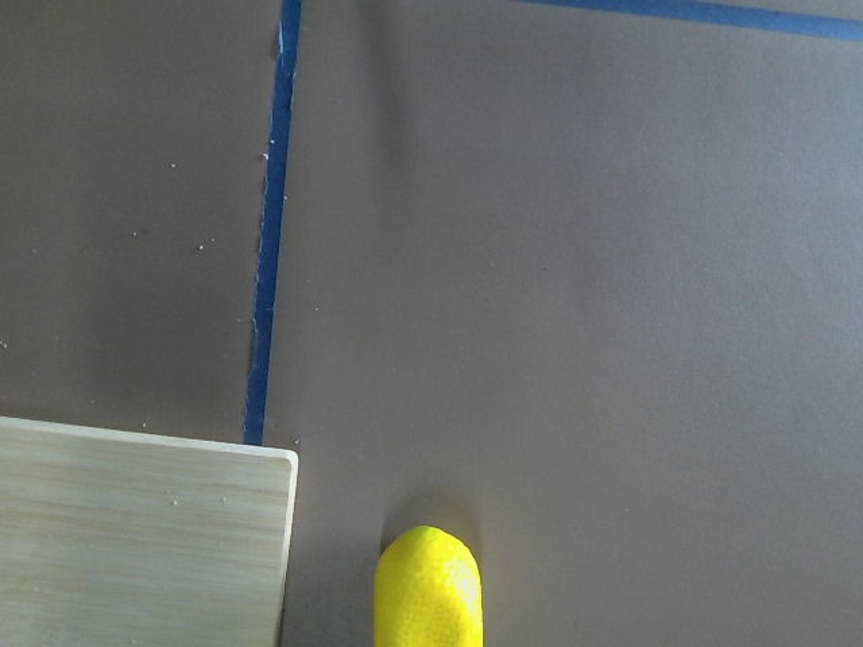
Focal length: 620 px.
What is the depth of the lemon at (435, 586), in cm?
29.5
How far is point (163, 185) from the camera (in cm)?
31.6
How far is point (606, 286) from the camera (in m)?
0.32
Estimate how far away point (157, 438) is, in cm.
31.3
